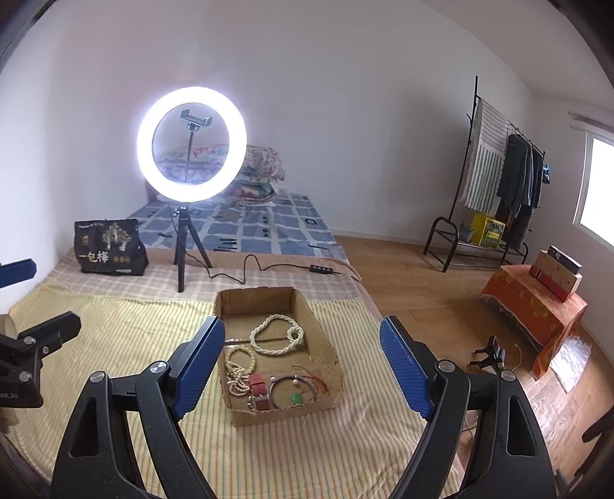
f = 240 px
Along the camera's viewing axis, pixel [134, 142] is 0.85 m out.
The estimated distance from pixel [257, 387] to pixel [385, 249] is 1.77 m.
Pixel [281, 115] appears at a camera distance of 1.48 m.
In the real scene, pixel [281, 115] and pixel [394, 400] are separated by 1.72 m, point to point.
